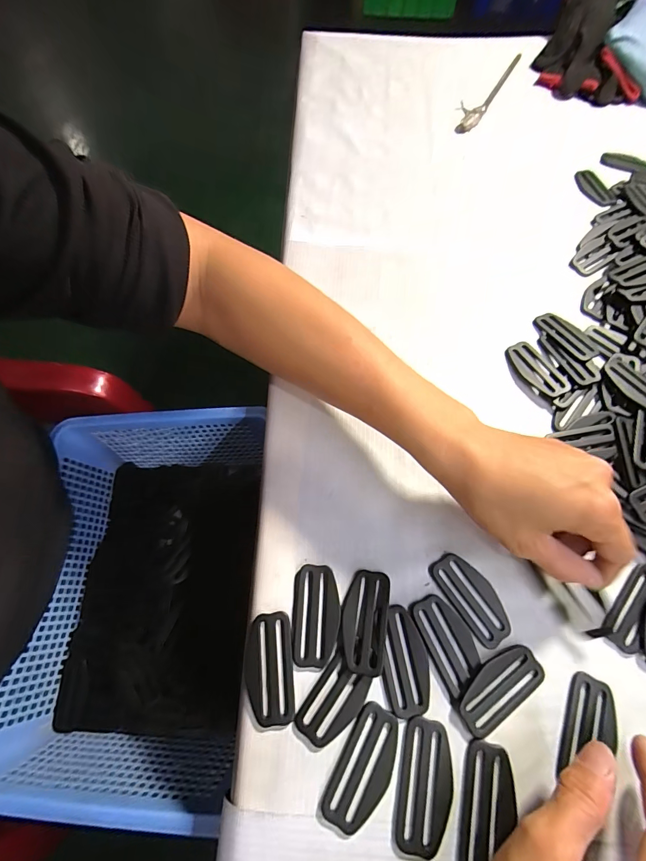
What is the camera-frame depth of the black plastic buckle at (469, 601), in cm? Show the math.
Opposite edges: (441, 556), (505, 640)
Real size across the view ≈ 7.0 cm
Apparent size = √((505 − 441)² + (640 − 556)²) = 106 px
Focal length ≈ 370 px
Depth = focal length × real size ÷ apparent size = 370 × 7.0 ÷ 106 = 24.4 cm
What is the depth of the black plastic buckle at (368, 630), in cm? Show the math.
Opposite edges: (368, 571), (358, 675)
Real size across the view ≈ 6.7 cm
Apparent size = √((368 − 358)² + (675 − 571)²) = 104 px
Depth = focal length × real size ÷ apparent size = 370 × 6.7 ÷ 104 = 23.8 cm
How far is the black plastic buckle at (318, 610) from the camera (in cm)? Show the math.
Opposite edges: (318, 566), (313, 668)
Real size across the view ≈ 6.6 cm
Apparent size = √((318 − 313)² + (668 − 566)²) = 102 px
Depth = focal length × real size ÷ apparent size = 370 × 6.6 ÷ 102 = 23.9 cm
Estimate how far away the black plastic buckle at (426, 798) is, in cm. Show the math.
Opposite edges: (434, 720), (415, 857)
Real size across the view ≈ 7.8 cm
Apparent size = √((434 − 415)² + (857 − 720)²) = 138 px
Depth = focal length × real size ÷ apparent size = 370 × 7.8 ÷ 138 = 20.9 cm
